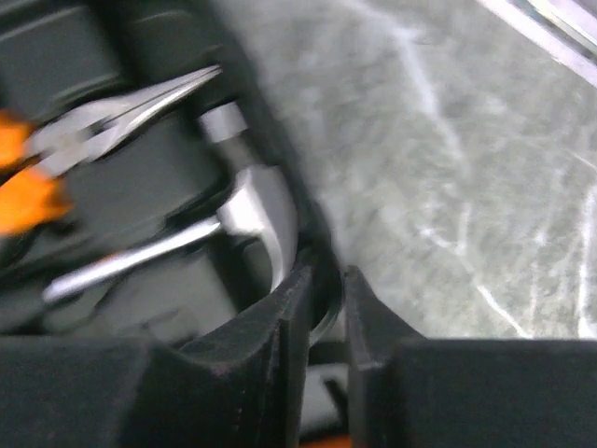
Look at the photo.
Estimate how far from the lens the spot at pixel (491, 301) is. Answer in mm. It's 213 mm away.
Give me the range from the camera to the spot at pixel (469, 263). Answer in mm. The depth is 208 mm.
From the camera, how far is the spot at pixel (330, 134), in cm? Its depth is about 19.5 cm.
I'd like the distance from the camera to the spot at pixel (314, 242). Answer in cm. Looks like 19.7 cm.
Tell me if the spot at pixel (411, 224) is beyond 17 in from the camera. no
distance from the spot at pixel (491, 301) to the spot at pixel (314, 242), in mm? I'd say 105 mm.
